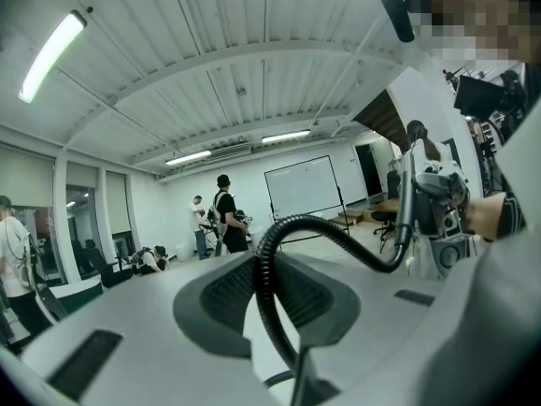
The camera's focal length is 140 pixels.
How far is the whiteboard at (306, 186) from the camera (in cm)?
240.8
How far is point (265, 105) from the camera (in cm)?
234.7
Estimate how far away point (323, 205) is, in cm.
223.6
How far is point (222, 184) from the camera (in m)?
1.794
